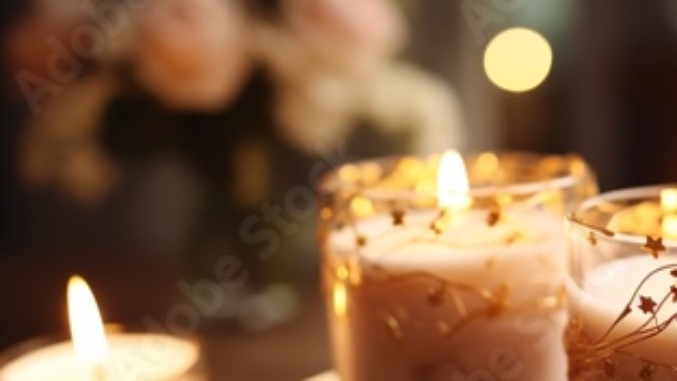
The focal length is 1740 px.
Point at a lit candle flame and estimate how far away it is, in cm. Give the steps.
Pixel: (85, 325)
Endpoints: (74, 278), (98, 373)
Apparent size = √((98 − 74)² + (373 − 278)²) = 98 px
Actual size ≈ 2.9 cm
Depth = focal length × actual size / apparent size = 1740 × 2.9 / 98 = 51.5 cm
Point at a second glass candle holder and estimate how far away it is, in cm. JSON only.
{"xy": [450, 321], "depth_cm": 47.9}
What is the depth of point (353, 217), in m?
0.489
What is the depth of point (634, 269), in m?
0.442
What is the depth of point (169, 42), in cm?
63.4
